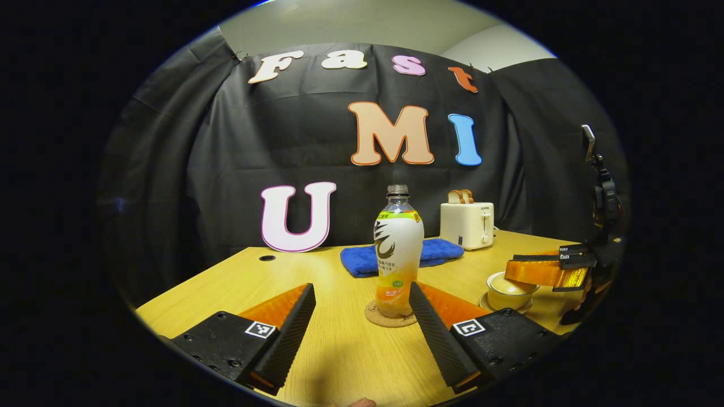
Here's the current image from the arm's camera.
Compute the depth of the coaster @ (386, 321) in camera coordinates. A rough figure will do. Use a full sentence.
The coaster @ (386, 321) has a depth from the camera of 21 centimeters.
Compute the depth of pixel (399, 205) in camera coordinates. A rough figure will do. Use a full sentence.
Pixel (399, 205) has a depth from the camera of 22 centimeters.
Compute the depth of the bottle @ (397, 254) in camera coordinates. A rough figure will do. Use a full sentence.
The bottle @ (397, 254) has a depth from the camera of 20 centimeters.
